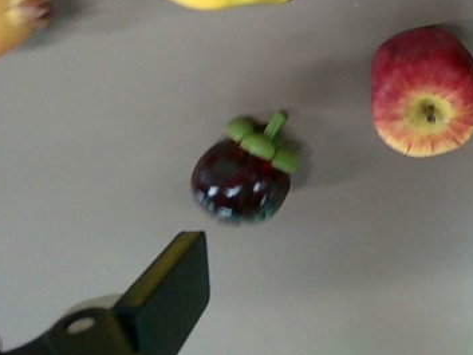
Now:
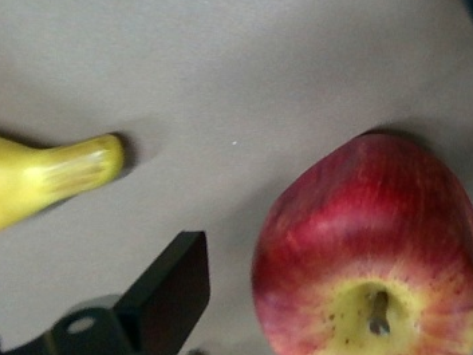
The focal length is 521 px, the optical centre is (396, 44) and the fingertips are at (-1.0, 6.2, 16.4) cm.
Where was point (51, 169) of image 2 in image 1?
out of view
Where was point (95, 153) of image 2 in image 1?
out of view
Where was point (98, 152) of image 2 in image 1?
out of view
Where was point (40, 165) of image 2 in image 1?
out of view
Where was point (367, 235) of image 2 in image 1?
[445, 77]
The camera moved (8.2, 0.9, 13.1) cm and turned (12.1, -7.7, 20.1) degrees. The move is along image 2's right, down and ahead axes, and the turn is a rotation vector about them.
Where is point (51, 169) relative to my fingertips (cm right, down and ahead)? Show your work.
In image 1: out of view, so can't triangulate
Depth: about 17.4 cm
Right of the camera: about -11.7 cm
Down from the camera: about 4.2 cm
From the fingertips = (right, down, depth) - fingertips = (-11.7, 4.2, 17.4) - (-1.0, 6.2, 16.4) = (-10.7, -2.0, 1.0) cm
Between the fingers? no
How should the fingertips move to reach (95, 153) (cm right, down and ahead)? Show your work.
In image 1: out of view, so can't triangulate
Depth: about 17.7 cm
Right of the camera = (x - centre x) * depth / focal length = (95 - 396) * 17.7 / 521 = -10.2 cm
Down from the camera = (y - centre y) * depth / focal length = (153 - 44) * 17.7 / 521 = 3.7 cm
From the fingertips = (right, down, depth) - fingertips = (-10.2, 3.7, 17.7) - (-1.0, 6.2, 16.4) = (-9.2, -2.5, 1.3) cm
Between the fingers? no
